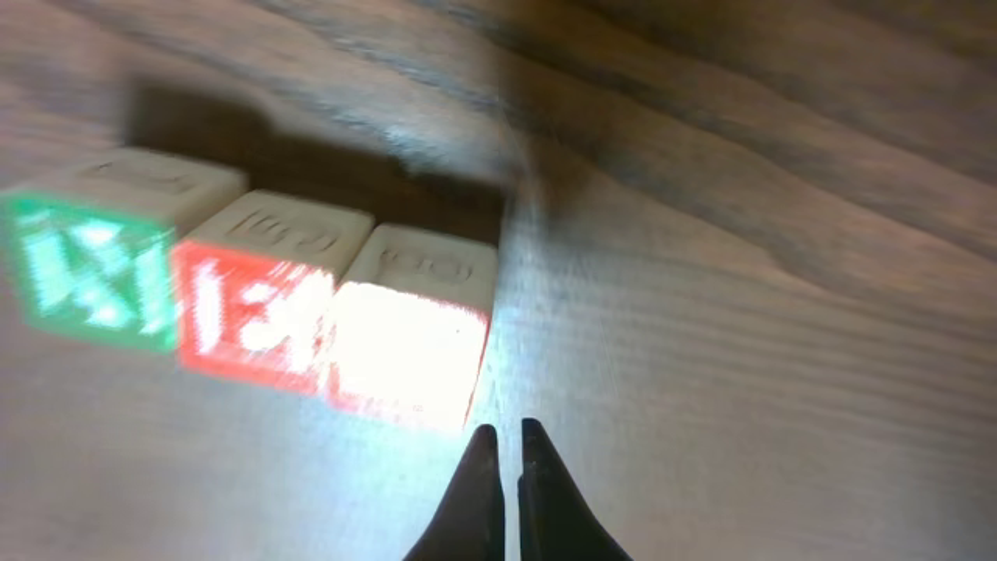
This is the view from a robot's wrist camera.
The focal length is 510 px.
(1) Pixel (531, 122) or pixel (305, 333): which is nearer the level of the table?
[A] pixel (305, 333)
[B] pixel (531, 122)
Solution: B
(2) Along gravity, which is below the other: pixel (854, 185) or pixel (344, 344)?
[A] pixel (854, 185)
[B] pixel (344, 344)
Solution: A
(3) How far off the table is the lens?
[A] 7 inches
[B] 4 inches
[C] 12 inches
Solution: B
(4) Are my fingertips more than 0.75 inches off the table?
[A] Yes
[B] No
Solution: A
